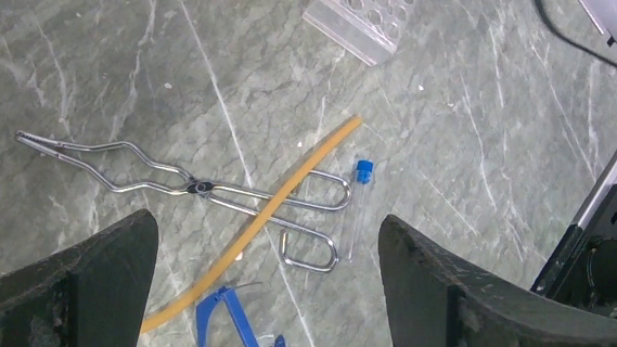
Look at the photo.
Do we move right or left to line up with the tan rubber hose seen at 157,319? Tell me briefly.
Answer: Left for the tan rubber hose seen at 157,319.
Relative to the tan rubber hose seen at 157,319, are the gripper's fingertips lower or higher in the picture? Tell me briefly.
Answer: In the picture, the gripper's fingertips appear higher than the tan rubber hose seen at 157,319.
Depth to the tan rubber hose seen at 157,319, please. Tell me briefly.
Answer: 0.306 m.
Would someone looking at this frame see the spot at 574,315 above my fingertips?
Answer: No.
